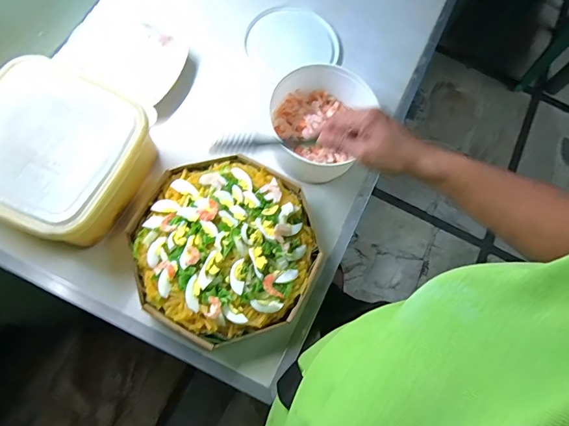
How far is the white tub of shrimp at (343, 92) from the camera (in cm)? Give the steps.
Edge pixels: (323, 63), (323, 183)
Actual size ≈ 19.1 cm
Apparent size = 183 − 63 = 120 px
Focal length ≈ 390 px
Depth = focal length × actual size ÷ apparent size = 390 × 19.1 ÷ 120 = 62.1 cm
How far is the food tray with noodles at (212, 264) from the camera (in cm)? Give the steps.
Edge pixels: (210, 159), (210, 349)
Actual size ≈ 27.1 cm
Apparent size = 349 − 159 = 190 px
Depth = focal length × actual size ÷ apparent size = 390 × 27.1 ÷ 190 = 55.6 cm
